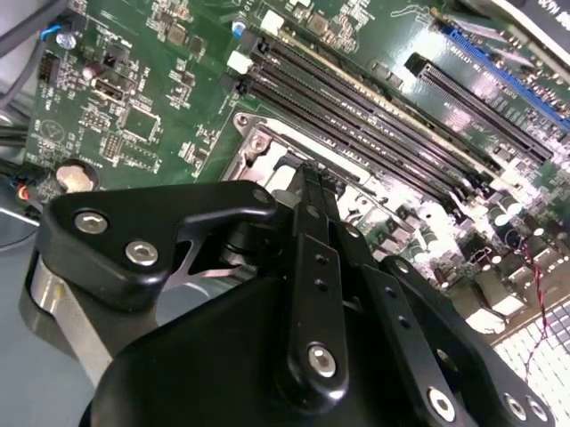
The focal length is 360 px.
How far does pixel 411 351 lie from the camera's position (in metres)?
0.073

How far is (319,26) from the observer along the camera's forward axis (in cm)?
15.5

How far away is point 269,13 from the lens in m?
0.137

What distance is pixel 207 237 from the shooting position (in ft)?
0.352

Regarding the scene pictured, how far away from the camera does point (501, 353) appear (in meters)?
0.225

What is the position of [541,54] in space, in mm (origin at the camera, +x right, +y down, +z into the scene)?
(72, -44, 98)

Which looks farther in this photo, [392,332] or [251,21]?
[251,21]

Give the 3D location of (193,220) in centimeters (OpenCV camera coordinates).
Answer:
(-2.3, 0.2, 9.0)

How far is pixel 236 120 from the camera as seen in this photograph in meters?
0.181

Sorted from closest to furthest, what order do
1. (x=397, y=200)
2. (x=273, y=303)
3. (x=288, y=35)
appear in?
(x=273, y=303) < (x=288, y=35) < (x=397, y=200)

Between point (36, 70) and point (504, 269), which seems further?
point (504, 269)

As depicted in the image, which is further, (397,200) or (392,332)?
(397,200)

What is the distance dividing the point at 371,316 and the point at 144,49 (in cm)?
15.4

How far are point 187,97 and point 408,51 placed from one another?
0.354 feet

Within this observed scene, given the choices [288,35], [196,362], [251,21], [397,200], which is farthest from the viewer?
[397,200]

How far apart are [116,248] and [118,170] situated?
14.7 cm

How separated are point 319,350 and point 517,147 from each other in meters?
0.170

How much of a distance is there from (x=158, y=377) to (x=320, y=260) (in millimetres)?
51

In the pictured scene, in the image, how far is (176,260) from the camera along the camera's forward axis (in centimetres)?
9.4

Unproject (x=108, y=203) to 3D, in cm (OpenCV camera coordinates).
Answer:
(-4.0, -0.2, 7.9)

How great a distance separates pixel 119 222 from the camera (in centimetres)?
7.6

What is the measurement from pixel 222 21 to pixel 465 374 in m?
0.160

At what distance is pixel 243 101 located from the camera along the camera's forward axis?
0.177 meters
